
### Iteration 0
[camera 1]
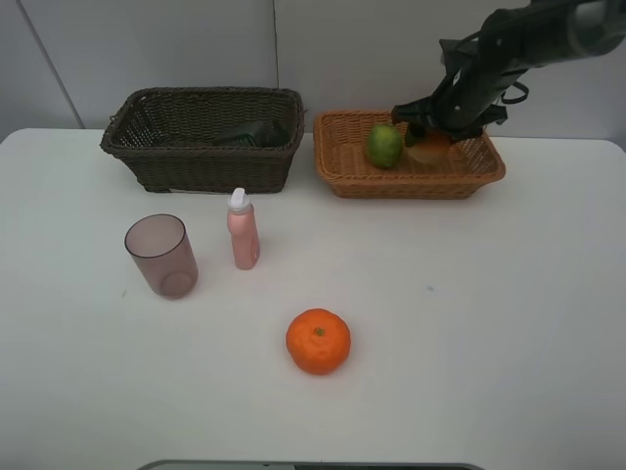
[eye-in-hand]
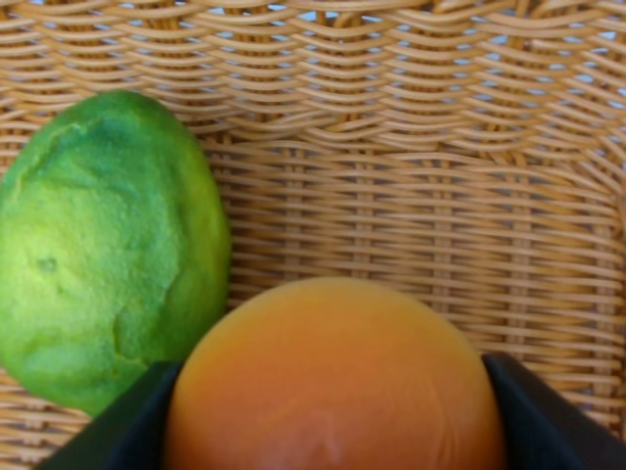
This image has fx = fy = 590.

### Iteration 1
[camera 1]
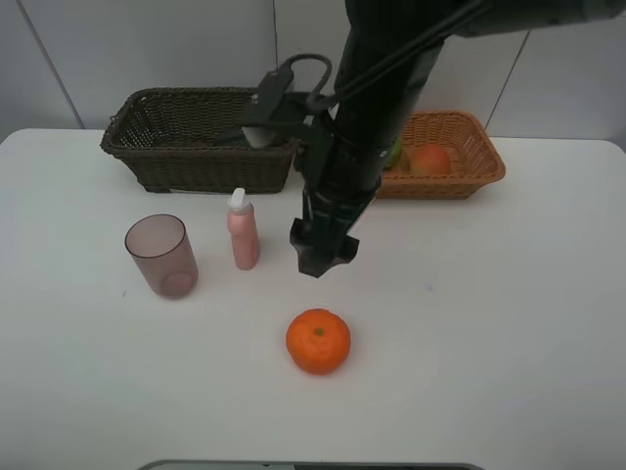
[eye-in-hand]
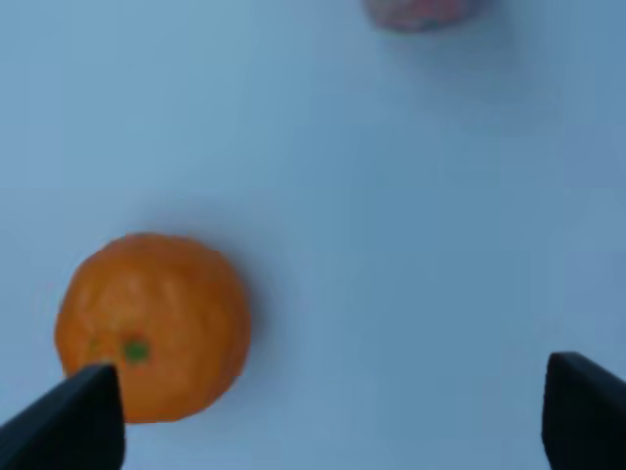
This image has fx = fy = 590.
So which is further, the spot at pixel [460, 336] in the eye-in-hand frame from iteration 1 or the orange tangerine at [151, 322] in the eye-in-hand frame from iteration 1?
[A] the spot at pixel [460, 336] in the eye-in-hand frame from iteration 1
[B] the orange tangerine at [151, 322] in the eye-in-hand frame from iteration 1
[A]
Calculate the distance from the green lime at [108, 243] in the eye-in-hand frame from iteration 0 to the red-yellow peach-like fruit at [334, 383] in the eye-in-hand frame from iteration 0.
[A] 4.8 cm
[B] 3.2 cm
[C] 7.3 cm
[C]
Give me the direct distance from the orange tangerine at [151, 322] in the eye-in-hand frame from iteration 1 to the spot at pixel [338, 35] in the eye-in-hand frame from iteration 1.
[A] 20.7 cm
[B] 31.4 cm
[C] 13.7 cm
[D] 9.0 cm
[C]
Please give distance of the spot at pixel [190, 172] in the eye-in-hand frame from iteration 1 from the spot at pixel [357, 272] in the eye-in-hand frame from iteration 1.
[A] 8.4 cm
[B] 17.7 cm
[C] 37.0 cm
[A]
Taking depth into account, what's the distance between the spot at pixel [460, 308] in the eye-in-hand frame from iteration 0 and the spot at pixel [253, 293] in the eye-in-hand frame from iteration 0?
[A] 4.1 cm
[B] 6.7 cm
[B]
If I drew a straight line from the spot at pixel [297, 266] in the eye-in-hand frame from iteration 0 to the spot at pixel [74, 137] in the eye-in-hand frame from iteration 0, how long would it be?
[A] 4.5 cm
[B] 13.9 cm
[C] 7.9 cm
[C]
